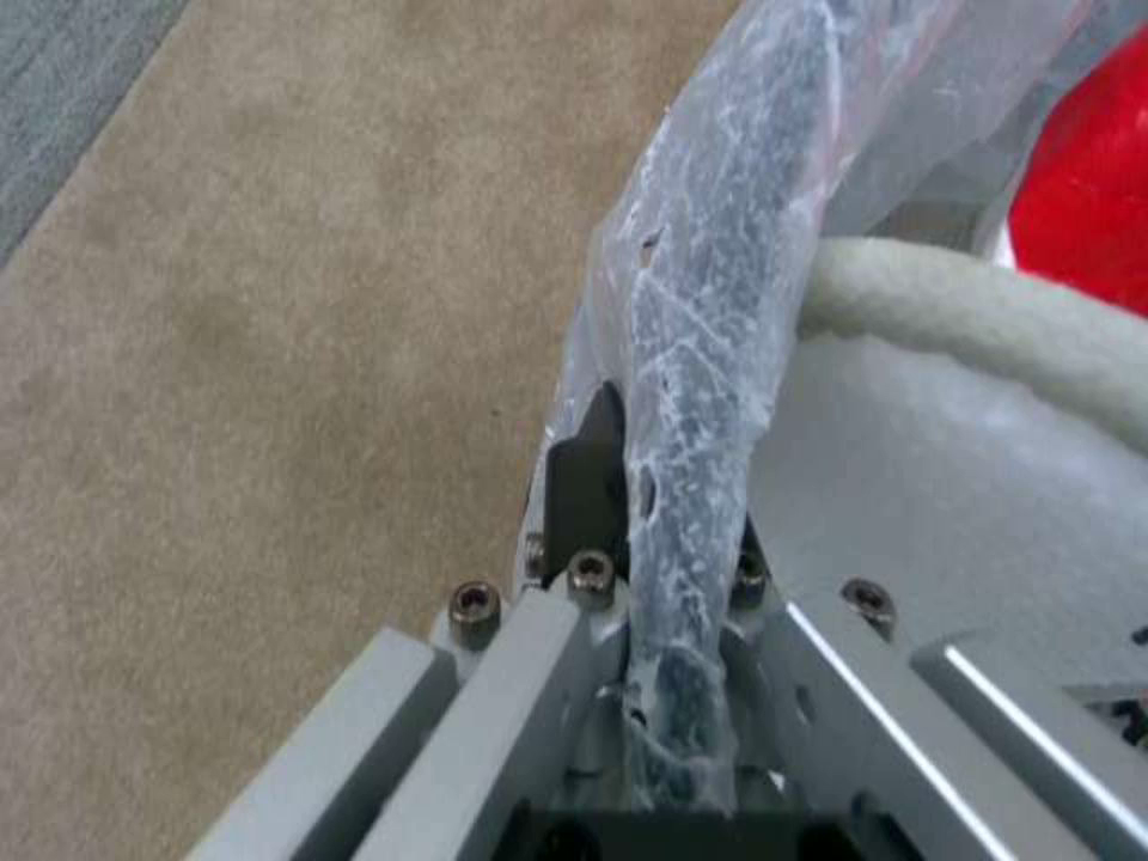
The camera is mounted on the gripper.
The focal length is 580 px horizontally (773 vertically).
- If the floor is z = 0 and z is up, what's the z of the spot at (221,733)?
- 0.0 cm.
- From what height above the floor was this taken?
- 42.0 cm.
